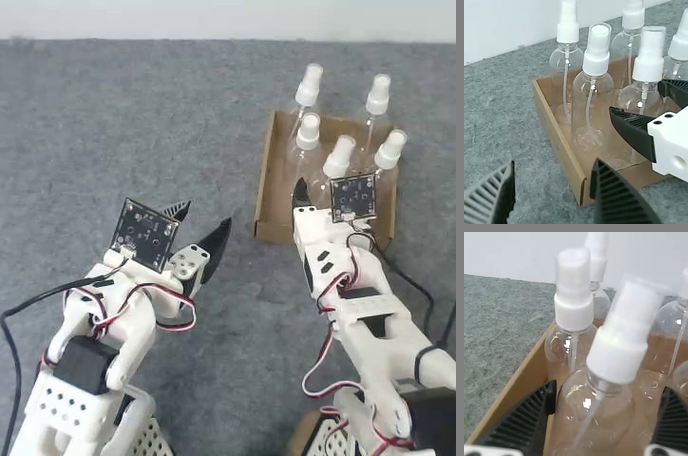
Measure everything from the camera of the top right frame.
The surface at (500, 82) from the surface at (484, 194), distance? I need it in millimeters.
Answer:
349 millimeters
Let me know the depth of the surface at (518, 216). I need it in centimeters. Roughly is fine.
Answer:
26 centimeters
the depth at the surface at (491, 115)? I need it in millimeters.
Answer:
372 millimeters
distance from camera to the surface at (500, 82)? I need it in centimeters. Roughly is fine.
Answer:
43 centimeters
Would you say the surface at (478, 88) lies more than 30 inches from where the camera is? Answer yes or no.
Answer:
No
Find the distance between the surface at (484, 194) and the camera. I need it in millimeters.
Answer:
96 millimeters
